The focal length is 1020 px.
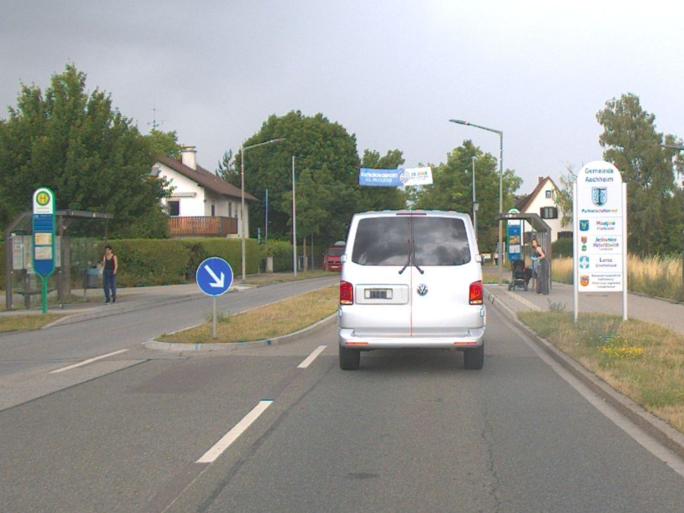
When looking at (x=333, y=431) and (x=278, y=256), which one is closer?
(x=333, y=431)

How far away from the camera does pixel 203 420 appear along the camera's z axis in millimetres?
9335

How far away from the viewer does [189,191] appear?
251 ft

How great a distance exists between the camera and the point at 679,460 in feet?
23.9

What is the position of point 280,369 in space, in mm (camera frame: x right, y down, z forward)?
(-771, 1371, 13196)

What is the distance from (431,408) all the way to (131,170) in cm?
2434

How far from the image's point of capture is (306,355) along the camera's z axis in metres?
14.8

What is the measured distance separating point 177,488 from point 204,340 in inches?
372

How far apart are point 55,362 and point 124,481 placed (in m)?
7.99

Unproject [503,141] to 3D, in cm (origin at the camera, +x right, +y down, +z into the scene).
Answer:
(651, -442, 4083)

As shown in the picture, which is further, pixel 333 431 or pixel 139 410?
pixel 139 410

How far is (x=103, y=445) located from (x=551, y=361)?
7260mm

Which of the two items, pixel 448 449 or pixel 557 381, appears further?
pixel 557 381

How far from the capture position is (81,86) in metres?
34.0

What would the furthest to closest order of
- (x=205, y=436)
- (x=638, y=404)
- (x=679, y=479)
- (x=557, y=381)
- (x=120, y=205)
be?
(x=120, y=205)
(x=557, y=381)
(x=638, y=404)
(x=205, y=436)
(x=679, y=479)

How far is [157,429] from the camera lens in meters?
8.86

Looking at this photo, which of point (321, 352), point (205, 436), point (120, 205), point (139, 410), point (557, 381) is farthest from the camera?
point (120, 205)

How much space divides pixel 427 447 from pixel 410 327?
4275 mm

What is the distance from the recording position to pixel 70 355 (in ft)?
51.9

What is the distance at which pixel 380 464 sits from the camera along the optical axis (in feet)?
24.4

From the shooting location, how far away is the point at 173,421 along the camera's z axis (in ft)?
30.6

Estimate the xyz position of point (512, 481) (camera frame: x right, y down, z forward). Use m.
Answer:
(1.12, 1.42, 6.65)

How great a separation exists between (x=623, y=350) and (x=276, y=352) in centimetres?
524
